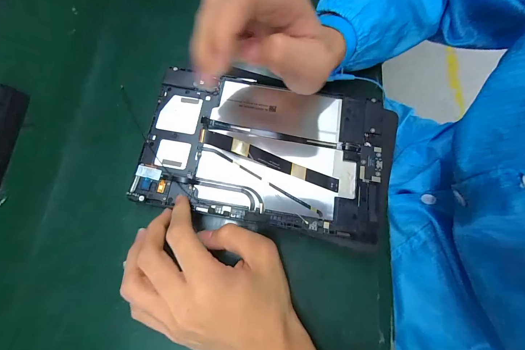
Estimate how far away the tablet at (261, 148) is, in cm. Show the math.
Edge pixels: (149, 129), (389, 182)
Actual size ≈ 25.0 cm
Size in pixels = √((389 - 149)² + (182 - 129)²) = 246 px
Focal length ≈ 260 px
Depth = focal length · actual size / size in pixels = 260 · 25.0 / 246 = 26.4 cm
